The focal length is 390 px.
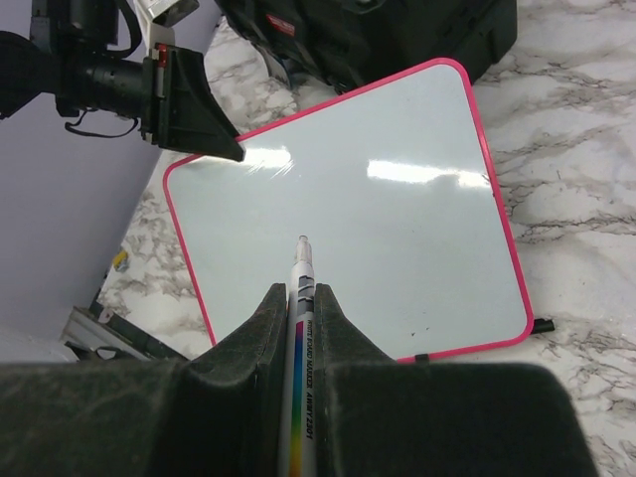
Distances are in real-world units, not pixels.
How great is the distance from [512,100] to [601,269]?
0.730ft

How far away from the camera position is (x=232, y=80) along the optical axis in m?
0.76

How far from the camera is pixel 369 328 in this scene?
1.327 feet

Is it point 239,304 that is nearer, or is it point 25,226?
point 239,304

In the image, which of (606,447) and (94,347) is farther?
(94,347)

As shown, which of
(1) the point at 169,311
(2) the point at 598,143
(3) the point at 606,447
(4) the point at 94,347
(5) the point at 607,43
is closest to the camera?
(3) the point at 606,447

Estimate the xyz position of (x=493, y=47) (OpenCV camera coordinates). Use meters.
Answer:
(0.206, -0.230, 0.460)

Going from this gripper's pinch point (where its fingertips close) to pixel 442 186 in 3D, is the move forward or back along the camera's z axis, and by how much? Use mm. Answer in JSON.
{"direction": "forward", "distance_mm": 209}

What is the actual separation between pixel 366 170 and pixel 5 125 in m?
0.62

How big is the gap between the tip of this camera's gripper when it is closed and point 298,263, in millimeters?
13

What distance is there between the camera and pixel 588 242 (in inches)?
15.06

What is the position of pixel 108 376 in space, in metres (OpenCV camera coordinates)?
(-0.019, 0.012, 0.034)

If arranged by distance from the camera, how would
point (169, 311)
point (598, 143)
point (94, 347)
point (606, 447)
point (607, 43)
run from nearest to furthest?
point (606, 447) < point (598, 143) < point (607, 43) < point (169, 311) < point (94, 347)

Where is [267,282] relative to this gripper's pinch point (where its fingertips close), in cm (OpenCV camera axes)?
(-5.2, 2.6, 27.7)

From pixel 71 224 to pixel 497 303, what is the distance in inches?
29.47

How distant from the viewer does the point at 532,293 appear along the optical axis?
1.293 feet

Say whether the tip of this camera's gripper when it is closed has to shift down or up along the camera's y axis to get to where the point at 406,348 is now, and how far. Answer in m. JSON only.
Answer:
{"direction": "down", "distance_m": 0.091}

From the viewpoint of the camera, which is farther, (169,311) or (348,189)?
(169,311)

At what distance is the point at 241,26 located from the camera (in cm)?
59.0

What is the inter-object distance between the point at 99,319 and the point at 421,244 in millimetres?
663

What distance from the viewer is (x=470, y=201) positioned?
0.35 m

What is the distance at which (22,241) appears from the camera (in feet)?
2.23

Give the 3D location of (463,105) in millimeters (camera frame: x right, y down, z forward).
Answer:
(124, -117, 337)

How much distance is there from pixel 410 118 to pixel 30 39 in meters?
0.37

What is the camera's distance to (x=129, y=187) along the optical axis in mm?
815

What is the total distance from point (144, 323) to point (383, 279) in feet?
1.54

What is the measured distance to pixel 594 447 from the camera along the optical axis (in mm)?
334
